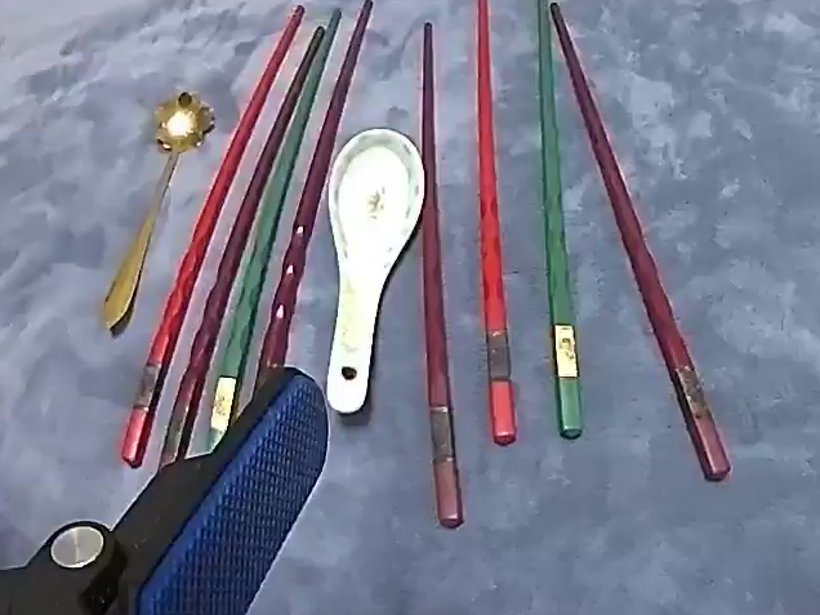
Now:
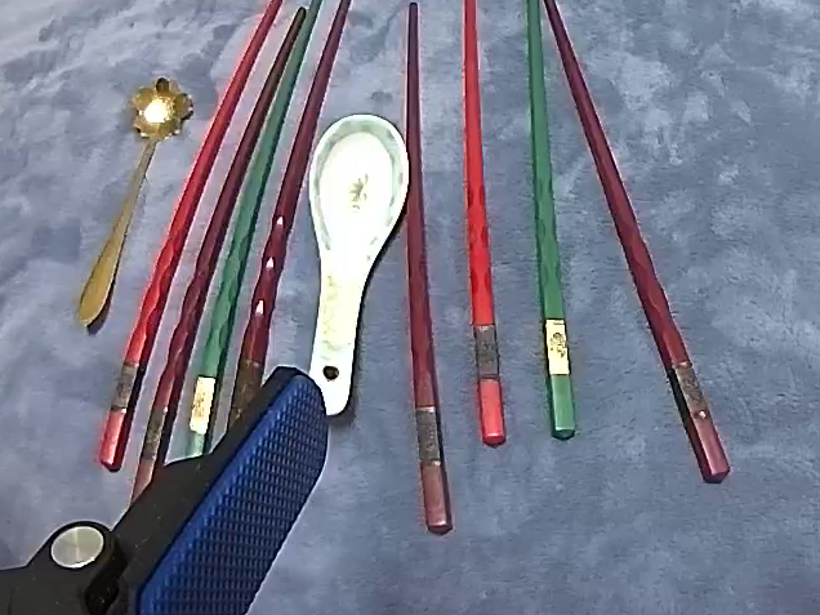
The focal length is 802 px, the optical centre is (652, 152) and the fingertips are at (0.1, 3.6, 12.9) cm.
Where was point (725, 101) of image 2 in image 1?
[727, 119]
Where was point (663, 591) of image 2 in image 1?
[665, 582]
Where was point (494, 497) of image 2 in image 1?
[503, 492]
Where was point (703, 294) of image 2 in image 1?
[705, 302]
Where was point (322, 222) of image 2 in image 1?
[341, 231]
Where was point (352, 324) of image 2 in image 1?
[369, 327]
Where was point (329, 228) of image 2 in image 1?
[347, 237]
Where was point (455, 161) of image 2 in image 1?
[468, 175]
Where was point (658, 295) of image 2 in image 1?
[662, 302]
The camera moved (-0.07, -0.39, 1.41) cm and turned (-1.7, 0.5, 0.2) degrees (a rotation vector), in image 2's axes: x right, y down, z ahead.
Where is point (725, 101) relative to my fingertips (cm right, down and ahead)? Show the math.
Match in image 1: (727, 119)
Lens distortion: small
With the camera's turn undone = (727, 119) rotated by (1.7, -0.5, -0.2) degrees = (720, 95)
Disparity in y = 95 - 101 = -6 px, too small to triangulate
Depth ≈ 33.5 cm
Right of the camera = (x - centre x) * depth / focal length = (725 - 652) * 33.5 / 802 = 3.0 cm
Down from the camera = (y - centre y) * depth / focal length = (101 - 152) * 33.5 / 802 = -2.1 cm
From the fingertips = (right, down, depth) - fingertips = (3.0, -2.1, 33.5) - (0.1, 3.6, 12.9) = (2.9, -5.7, 20.6) cm
Between the fingers? no
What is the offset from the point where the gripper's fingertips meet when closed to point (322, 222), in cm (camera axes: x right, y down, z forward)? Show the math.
Match in image 1: (341, 231)
Lens distortion: large, but it mostly cancels out here
With the camera's turn undone = (341, 231) rotated by (1.7, -0.5, -0.2) degrees = (334, 208)
Disparity in y = 208 - 222 = -14 px
Pixels from centre = 208 - 152 = 56 px
Depth = (focal length * move down - pixels from centre * move ahead) / disparity = (802 * (-0.39) - 56 * 1.41) / (-14) = (-312.78 - 78.96) / (-14) = -391.74 / (-14) = 28.0 cm
Right of the camera ≈ -12.3 cm
Down from the camera ≈ 2.6 cm
From the fingertips = (right, down, depth) - fingertips = (-12.3, 2.6, 28.0) - (0.1, 3.6, 12.9) = (-12.4, -1.0, 15.1) cm
Between the fingers? no
